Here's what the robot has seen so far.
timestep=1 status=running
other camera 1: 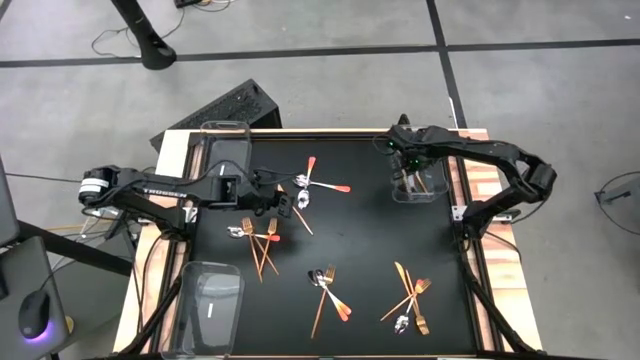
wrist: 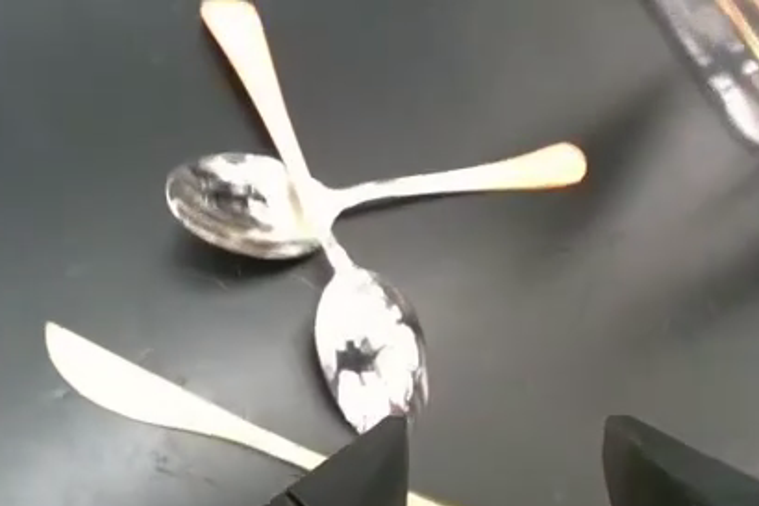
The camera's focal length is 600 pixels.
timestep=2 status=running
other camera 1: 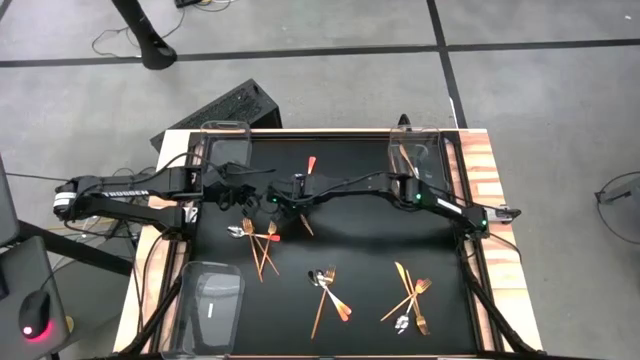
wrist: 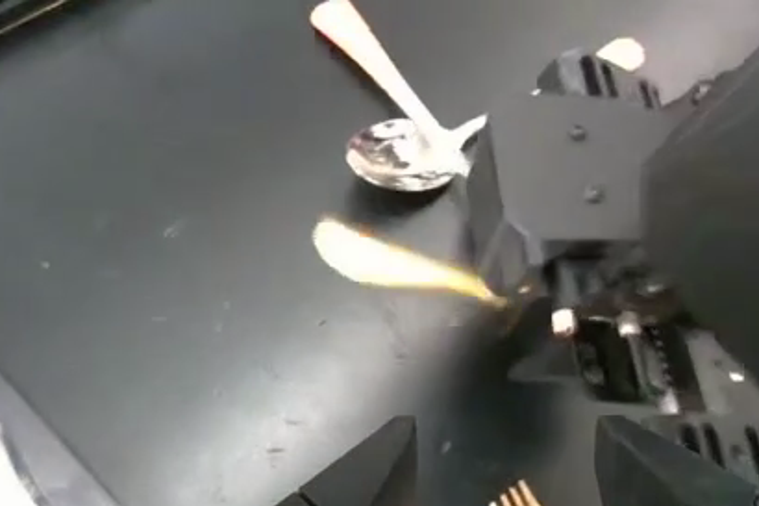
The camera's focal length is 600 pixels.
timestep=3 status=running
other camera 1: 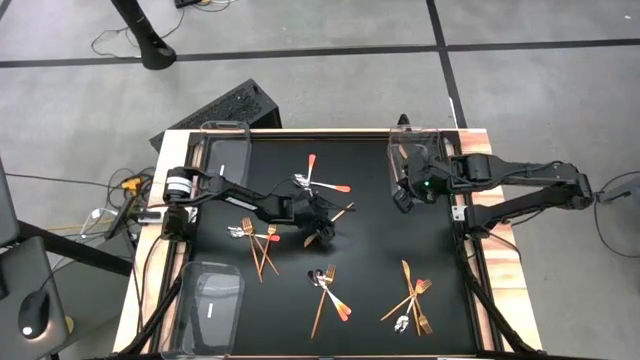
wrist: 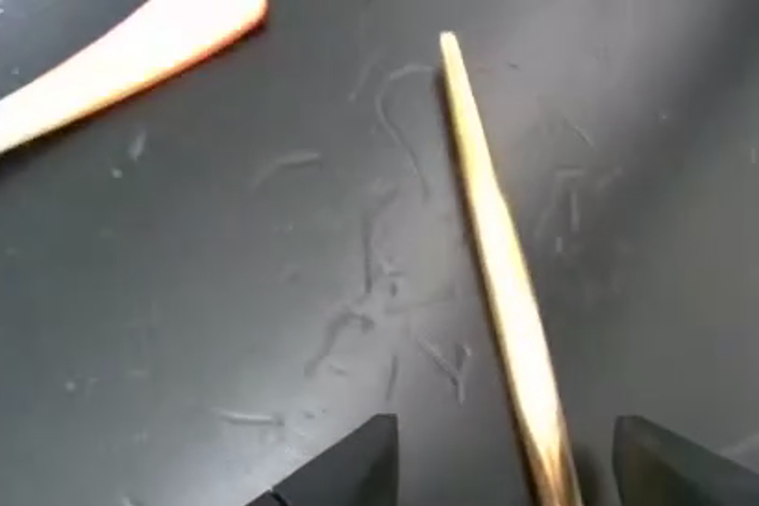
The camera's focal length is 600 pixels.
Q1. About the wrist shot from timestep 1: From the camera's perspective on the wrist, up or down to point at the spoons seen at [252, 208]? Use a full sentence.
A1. In the wrist camera frame, the gripper points at the spoons seen at [252, 208] by going up.

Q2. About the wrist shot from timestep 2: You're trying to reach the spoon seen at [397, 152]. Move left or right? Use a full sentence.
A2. The spoon seen at [397, 152] is positioned to the gripper's left.

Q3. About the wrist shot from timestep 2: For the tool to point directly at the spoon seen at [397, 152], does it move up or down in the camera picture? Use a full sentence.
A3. To be aimed dead at the spoon seen at [397, 152], I should move in my camera view up.

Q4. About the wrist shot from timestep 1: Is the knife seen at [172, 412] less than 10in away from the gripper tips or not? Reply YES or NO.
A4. YES

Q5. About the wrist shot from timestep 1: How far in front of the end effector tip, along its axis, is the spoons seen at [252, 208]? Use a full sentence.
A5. The gripper's remaining advance to be level with the spoons seen at [252, 208] is 4.5in.

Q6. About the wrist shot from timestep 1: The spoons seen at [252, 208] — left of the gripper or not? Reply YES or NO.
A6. YES

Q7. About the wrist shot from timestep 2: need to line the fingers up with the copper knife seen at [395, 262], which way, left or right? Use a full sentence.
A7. To grasp the copper knife seen at [395, 262], the jaws have to slide left.

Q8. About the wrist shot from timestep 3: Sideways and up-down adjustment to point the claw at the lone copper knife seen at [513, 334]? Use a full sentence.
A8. To face the lone copper knife seen at [513, 334] head-on, the hand should translate 0.1in to the right and 0.6in up.

